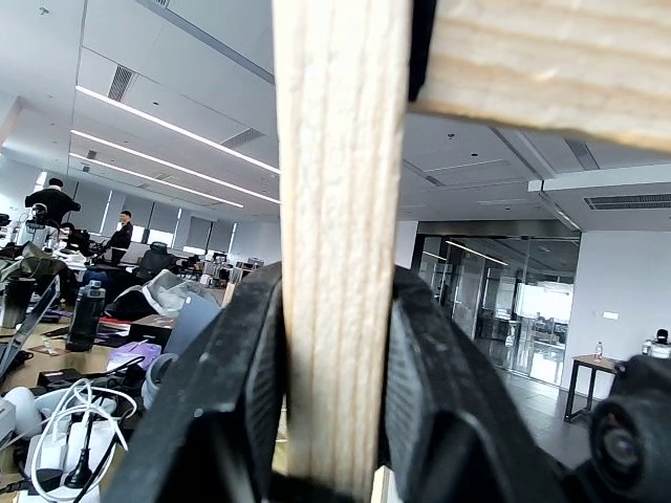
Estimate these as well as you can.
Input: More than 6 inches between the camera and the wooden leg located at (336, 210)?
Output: No
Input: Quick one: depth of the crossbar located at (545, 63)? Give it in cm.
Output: Estimated at 6.4 centimeters.
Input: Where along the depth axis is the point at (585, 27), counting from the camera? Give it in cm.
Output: Looks like 6.2 centimeters.
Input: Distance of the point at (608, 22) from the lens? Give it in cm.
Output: Close to 6.2 centimeters.
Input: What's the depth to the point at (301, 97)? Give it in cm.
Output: It's 6.1 centimeters away.
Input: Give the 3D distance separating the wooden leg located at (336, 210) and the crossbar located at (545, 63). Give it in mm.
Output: The distance is about 52 millimeters.
